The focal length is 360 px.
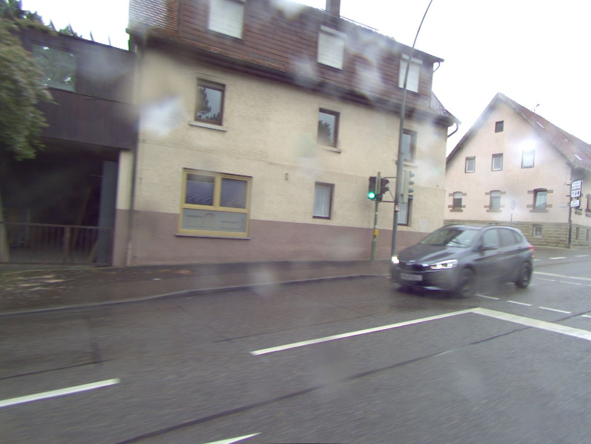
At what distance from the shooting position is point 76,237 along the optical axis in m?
13.2

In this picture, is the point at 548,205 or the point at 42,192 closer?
the point at 42,192

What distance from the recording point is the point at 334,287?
1325 cm

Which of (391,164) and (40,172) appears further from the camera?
(40,172)

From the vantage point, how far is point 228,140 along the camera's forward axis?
11.5 metres

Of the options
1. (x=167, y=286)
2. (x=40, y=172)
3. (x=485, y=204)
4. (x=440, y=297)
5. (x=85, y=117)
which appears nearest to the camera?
(x=440, y=297)

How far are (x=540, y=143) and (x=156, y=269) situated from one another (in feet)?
90.1

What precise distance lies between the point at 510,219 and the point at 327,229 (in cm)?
2062

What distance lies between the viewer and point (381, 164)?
1406 cm

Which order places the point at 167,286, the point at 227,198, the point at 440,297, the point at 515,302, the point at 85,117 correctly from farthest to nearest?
the point at 227,198
the point at 167,286
the point at 85,117
the point at 440,297
the point at 515,302

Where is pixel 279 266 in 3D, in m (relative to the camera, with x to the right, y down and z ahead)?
(-0.56, 1.49, 12.53)

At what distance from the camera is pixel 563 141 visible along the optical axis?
29.2 metres

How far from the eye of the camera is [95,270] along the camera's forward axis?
939cm

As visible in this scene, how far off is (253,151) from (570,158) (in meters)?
23.3

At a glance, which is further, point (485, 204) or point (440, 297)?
point (485, 204)

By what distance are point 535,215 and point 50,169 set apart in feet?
97.9

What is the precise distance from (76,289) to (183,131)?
5.29 m

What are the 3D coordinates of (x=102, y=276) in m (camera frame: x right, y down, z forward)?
(-4.63, 1.25, 8.92)

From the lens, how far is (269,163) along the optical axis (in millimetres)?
12062

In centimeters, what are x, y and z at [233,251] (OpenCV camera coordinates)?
(-197, 89, 1166)

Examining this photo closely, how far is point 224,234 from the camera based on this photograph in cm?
1151

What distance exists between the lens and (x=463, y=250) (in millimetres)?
8149

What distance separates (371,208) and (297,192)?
3156mm
